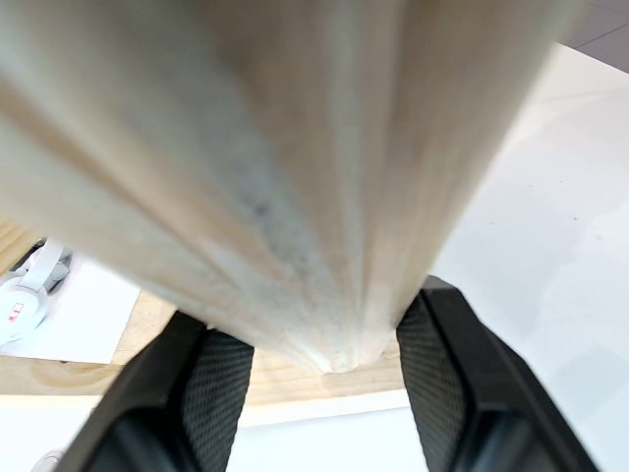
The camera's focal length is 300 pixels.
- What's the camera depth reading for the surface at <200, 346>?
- 6.1 centimeters
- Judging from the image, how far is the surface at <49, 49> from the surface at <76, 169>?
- 1.5 centimeters
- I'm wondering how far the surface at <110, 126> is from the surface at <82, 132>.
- 0.4 centimeters
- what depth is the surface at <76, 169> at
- 4.2 centimeters
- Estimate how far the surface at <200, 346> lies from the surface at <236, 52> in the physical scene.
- 5.2 centimeters
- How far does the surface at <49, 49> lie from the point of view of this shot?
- 3.3 centimeters
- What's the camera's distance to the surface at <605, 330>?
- 14.2 centimeters
